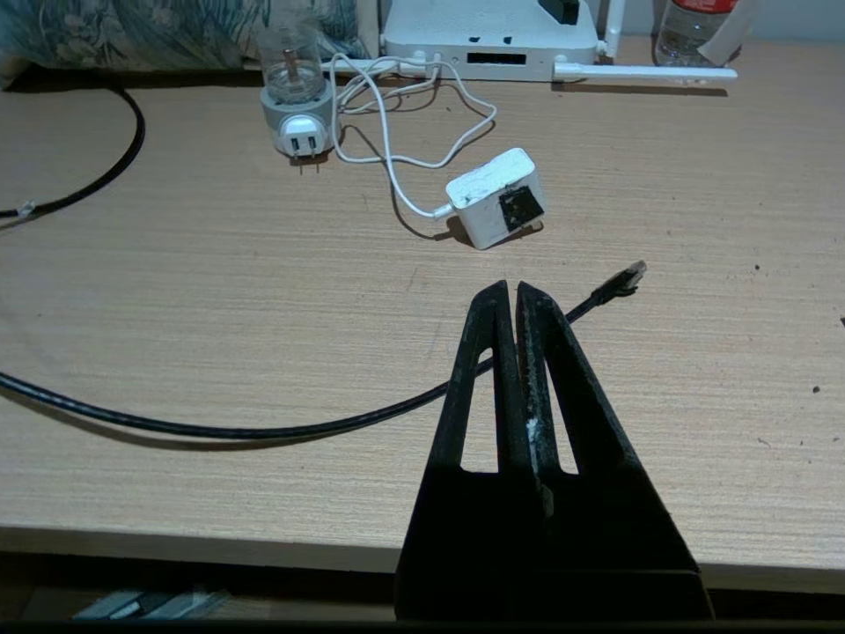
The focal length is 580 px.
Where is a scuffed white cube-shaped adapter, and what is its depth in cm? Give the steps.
Location: (495, 195)
Edges: (460, 220), (538, 179)
Apparent span = √((538 - 460)² + (220 - 179)²) = 88 px
True span ≈ 5.9 cm
Depth = focal length · true span / apparent span = 580 · 5.9 / 88 = 38.9 cm
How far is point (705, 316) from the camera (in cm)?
36.4
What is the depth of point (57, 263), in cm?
39.7
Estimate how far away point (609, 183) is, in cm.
45.1
